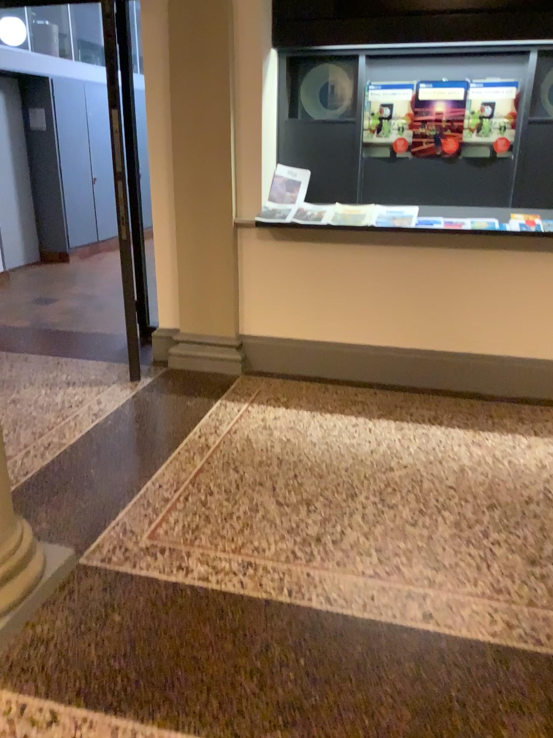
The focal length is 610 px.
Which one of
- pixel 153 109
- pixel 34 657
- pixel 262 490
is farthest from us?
pixel 153 109

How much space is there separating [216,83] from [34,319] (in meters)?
2.45

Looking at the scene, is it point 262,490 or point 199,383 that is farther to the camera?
point 199,383

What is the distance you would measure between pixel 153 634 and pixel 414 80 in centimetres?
328

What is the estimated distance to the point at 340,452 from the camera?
9.73 ft

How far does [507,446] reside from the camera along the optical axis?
3.01 meters

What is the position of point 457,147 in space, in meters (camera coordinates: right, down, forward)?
(1.10, -1.28, 3.68)

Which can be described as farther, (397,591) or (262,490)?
(262,490)

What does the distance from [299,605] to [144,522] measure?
74cm

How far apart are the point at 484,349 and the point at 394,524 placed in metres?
1.67

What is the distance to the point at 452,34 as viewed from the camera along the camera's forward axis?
3451 millimetres

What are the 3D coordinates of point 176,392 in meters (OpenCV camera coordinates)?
(-0.59, 0.19, 3.65)

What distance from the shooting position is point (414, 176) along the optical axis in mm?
3807

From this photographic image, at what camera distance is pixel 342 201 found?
389cm

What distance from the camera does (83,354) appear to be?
4.20 m

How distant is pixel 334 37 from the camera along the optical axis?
3.66 metres

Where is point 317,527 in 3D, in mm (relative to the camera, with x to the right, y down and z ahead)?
(161, 648, 2383)

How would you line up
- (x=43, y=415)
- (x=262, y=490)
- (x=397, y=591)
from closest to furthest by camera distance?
(x=397, y=591) → (x=262, y=490) → (x=43, y=415)

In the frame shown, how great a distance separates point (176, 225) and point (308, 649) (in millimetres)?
2764

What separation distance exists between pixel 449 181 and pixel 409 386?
1.28 meters

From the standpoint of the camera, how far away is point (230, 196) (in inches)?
148

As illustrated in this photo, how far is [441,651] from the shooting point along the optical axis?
1812 millimetres

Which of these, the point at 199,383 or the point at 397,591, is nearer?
the point at 397,591
